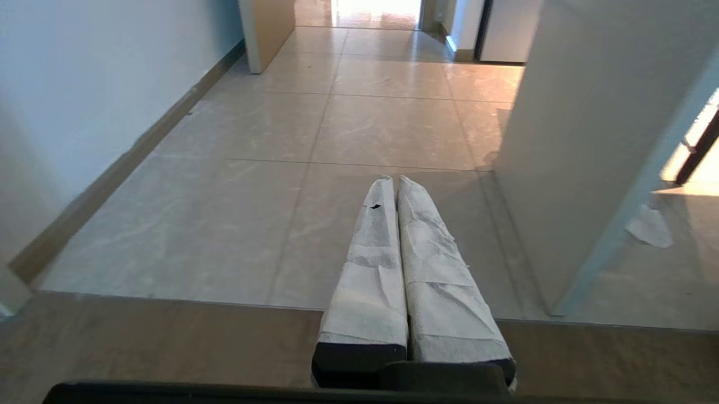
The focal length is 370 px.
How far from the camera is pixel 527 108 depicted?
1.068m

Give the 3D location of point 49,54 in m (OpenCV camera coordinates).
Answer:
(-0.820, -0.412, 0.967)

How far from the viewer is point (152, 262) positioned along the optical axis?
97.6 cm

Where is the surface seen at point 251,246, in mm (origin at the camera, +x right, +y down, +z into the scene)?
(-301, 107, 1030)

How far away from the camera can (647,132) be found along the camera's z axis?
0.585 metres

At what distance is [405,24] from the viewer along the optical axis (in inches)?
115.68

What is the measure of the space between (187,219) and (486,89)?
161.2 cm

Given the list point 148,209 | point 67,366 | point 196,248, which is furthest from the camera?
point 148,209

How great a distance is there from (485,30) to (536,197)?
1549 millimetres

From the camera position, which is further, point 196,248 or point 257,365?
point 196,248

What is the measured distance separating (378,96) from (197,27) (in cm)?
92.3

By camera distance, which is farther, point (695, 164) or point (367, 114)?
point (367, 114)

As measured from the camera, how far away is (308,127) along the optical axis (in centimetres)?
157.5

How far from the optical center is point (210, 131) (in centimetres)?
152.7

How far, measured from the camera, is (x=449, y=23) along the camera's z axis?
2.478 meters

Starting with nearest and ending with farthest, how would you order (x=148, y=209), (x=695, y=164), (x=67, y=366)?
(x=67, y=366)
(x=148, y=209)
(x=695, y=164)

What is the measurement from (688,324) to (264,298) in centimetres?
102.9

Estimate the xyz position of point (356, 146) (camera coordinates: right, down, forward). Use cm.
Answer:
(-0.3, -25.2, 147.0)

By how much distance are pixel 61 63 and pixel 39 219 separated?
433 millimetres

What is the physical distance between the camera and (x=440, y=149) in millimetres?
1460

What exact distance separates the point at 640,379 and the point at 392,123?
1.225 m

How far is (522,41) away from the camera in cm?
214.7

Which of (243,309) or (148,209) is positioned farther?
(148,209)
